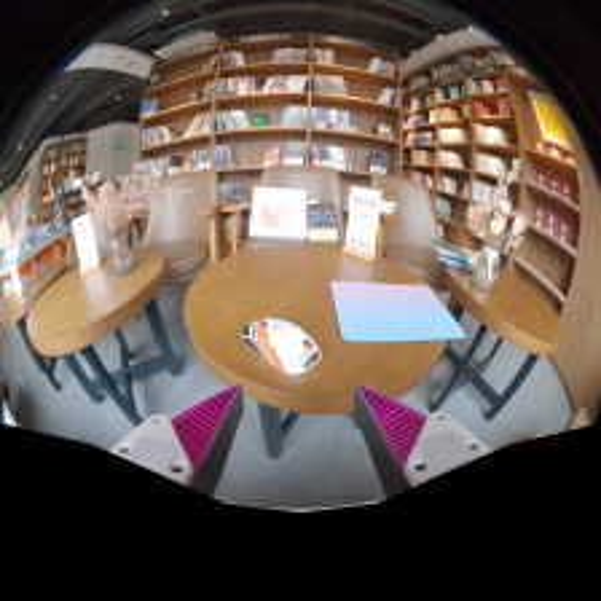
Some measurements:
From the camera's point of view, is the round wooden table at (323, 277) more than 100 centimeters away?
Nope.
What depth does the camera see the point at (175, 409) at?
About 70.0 centimeters.
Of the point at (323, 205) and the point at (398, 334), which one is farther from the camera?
The point at (323, 205).
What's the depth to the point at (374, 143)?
About 188.7 centimeters.
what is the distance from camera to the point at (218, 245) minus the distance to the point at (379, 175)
About -17.6 centimeters.
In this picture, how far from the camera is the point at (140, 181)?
About 44.9 centimeters.
